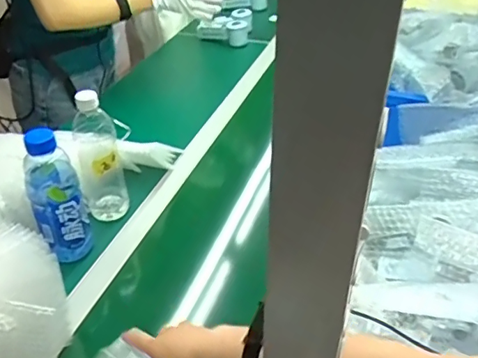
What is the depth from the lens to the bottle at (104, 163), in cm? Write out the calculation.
Edge pixels: (85, 89), (111, 221)
Actual size across the view ≈ 21.5 cm
Apparent size = sqrt((111 - 85)^2 + (221 - 89)^2) = 135 px
Focal length ≈ 510 px
Distance = focal length * actual size / apparent size = 510 * 21.5 / 135 = 81.2 cm
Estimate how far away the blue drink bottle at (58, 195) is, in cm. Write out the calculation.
Edge pixels: (33, 128), (77, 261)
Actual size across the view ≈ 20.5 cm
Apparent size = sqrt((77 - 33)^2 + (261 - 128)^2) = 140 px
Distance = focal length * actual size / apparent size = 510 * 20.5 / 140 = 74.7 cm
